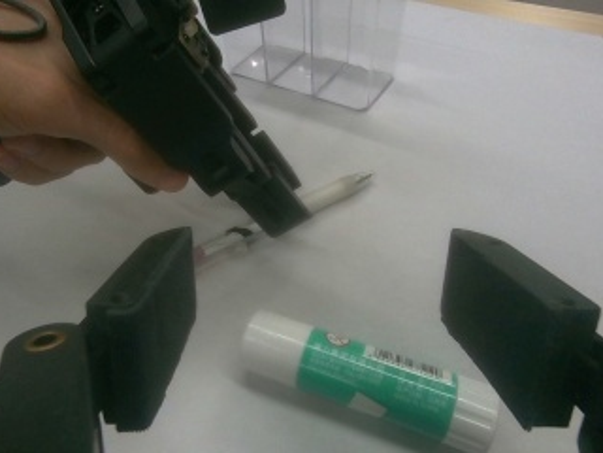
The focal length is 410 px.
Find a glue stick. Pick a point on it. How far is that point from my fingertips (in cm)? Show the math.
Where the fingertips would meet: at (314, 250), depth: about 11.2 cm
Glue stick: at (440, 402), depth: about 14.2 cm
Ahead = object depth - fingertip depth = 14.2 - 11.2 = 3.0 cm
Right of the fingertips: about 4.6 cm
Down from the fingertips: about 5.5 cm
Straight-line distance = sqrt(ahead^2 + right^2 + down^2) = sqrt(3.0^2 + 4.6^2 + 5.5^2) = 7.8 cm
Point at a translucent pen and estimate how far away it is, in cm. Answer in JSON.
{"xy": [242, 234], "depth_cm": 22.2}
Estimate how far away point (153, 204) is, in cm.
25.2
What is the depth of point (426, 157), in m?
0.264
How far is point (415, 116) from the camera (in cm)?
29.4
